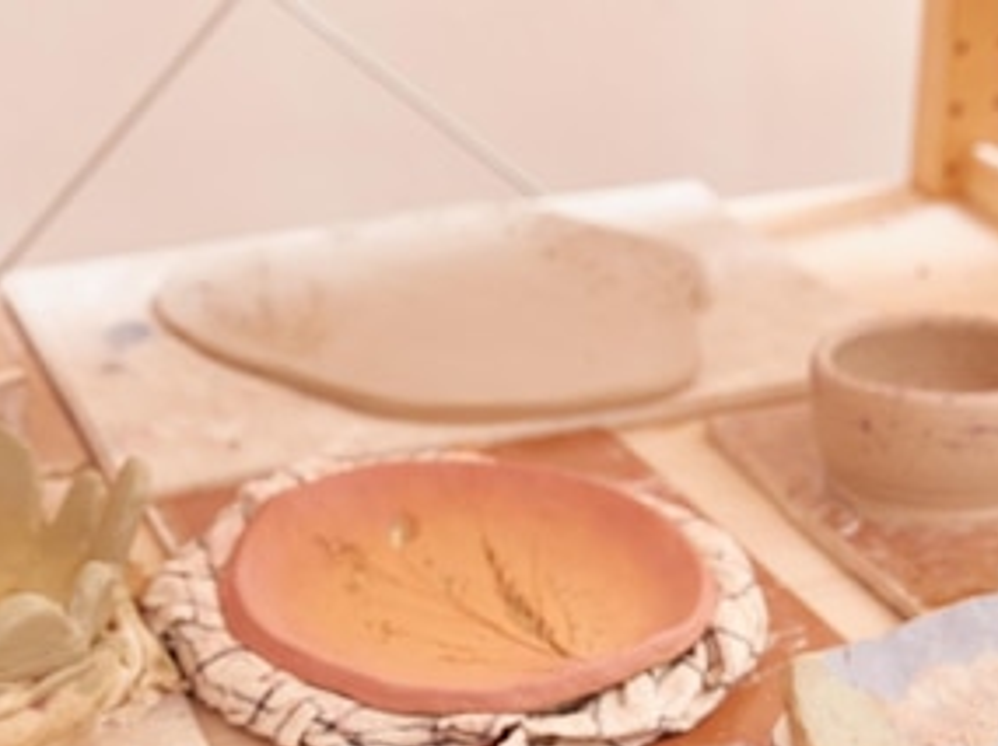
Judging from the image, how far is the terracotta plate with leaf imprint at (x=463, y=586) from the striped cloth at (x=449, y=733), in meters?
0.11 metres
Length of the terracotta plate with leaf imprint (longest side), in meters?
0.17 metres
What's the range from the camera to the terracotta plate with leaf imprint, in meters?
1.25 metres
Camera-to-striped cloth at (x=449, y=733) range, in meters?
1.16 metres
